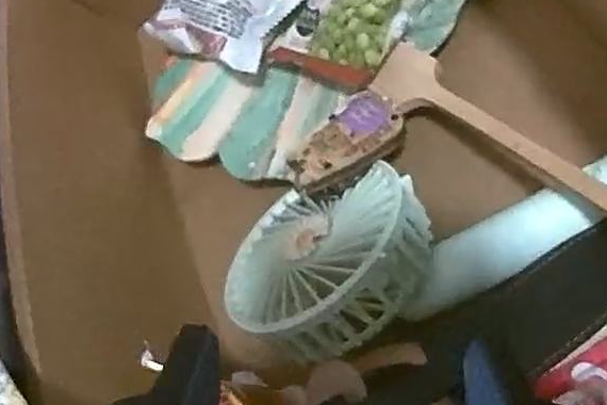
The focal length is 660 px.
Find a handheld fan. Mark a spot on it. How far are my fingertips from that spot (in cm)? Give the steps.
Where the fingertips would meet: at (344, 353), depth ≈ 12.9 cm
Handheld fan: at (324, 265), depth ≈ 23.2 cm
Forward = object depth − fingertip depth = 23.2 − 12.9 = 10.3 cm
Right of the fingertips ≈ -0.6 cm
Down from the fingertips ≈ -0.3 cm
Distance = √(forward² + right² + down²) = √(10.3² + (-0.6)² + (-0.3)²) = 10.3 cm
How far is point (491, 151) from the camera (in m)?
0.257
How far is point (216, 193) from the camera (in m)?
0.337
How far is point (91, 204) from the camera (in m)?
0.294
